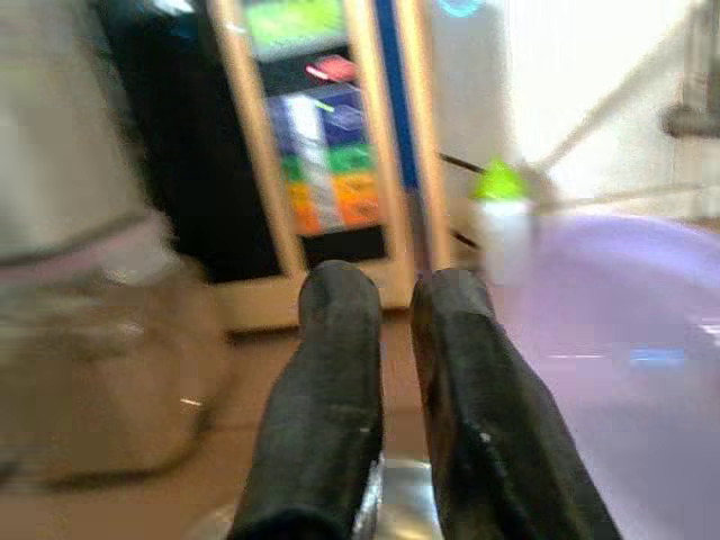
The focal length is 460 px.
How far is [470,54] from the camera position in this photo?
1.498 feet

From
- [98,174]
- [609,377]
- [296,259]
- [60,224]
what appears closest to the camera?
[609,377]

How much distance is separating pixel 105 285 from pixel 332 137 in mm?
179

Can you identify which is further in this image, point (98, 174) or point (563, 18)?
point (563, 18)

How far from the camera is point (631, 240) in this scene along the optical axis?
0.169 metres

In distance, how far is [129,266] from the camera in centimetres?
25.2

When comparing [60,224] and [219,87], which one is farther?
[219,87]

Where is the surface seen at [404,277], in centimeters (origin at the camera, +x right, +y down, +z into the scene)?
(3.4, 0.5, 36.7)

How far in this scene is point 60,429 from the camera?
261 millimetres

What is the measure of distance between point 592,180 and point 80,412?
0.508 meters

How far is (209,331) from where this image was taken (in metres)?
0.318

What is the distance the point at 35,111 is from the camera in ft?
0.731

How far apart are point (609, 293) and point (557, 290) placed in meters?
0.020

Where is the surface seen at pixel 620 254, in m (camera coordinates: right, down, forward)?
(0.098, -0.006, 0.171)

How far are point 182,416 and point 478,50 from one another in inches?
16.77

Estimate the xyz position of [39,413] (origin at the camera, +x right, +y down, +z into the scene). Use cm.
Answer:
(-18.4, 8.1, 25.8)

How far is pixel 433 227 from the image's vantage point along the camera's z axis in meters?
0.355

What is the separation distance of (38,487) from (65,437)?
61 millimetres

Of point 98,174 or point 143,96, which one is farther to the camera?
point 143,96

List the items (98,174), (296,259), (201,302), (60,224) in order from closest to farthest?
(60,224) → (98,174) → (201,302) → (296,259)

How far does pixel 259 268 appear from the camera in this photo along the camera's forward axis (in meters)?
0.370

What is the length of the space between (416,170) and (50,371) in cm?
26.4

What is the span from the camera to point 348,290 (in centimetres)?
9.0
